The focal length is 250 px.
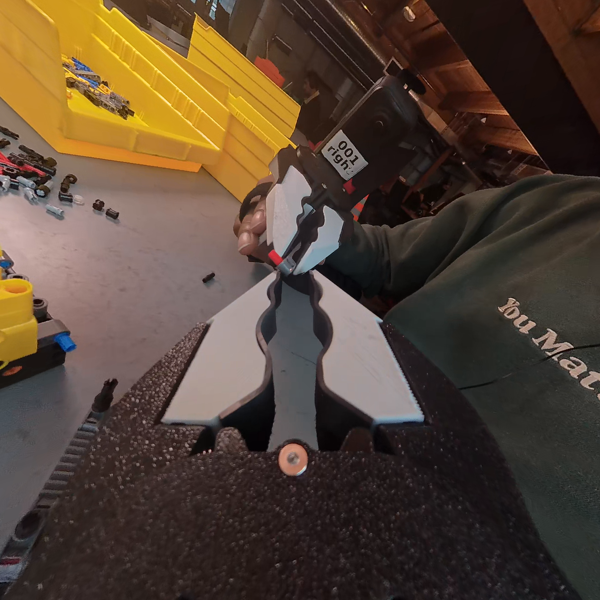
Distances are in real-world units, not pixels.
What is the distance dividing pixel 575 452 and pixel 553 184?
271mm

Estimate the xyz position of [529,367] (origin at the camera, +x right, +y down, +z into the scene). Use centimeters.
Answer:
(17.6, 5.1, 19.3)

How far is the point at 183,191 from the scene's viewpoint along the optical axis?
0.342 meters

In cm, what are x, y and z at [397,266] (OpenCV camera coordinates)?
(15.4, -5.3, 39.9)

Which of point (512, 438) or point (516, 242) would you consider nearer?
point (512, 438)

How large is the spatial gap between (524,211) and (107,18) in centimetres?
63.9

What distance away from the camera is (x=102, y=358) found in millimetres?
150

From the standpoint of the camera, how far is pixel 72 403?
0.422 ft

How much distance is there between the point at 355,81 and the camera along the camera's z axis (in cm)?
471.9

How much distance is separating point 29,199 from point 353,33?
625.4 centimetres

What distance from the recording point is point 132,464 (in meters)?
0.055

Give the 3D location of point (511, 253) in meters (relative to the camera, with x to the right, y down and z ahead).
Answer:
(0.214, -0.047, 0.254)

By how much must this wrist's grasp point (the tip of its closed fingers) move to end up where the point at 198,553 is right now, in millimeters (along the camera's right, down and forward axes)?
(-16, 55, -112)

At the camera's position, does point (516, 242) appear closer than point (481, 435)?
No

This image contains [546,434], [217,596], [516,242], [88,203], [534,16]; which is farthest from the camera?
[534,16]

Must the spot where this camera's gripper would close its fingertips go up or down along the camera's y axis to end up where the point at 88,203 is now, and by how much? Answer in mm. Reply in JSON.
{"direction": "up", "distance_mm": 72}

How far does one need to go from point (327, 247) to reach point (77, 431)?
170 mm

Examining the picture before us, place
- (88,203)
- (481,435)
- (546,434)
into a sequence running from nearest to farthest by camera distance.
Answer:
1. (481,435)
2. (546,434)
3. (88,203)

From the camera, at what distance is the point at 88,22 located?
15.11 inches

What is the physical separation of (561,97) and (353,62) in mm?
3260

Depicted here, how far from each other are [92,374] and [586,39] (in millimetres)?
5054

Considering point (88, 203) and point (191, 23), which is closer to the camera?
point (88, 203)

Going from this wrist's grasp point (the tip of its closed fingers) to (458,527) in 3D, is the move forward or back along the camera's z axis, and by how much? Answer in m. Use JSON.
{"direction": "back", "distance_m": 0.109}

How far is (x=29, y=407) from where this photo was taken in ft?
0.389

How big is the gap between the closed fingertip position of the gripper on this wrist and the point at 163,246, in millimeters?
167

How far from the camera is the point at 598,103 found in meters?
3.024

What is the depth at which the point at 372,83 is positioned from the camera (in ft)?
15.473
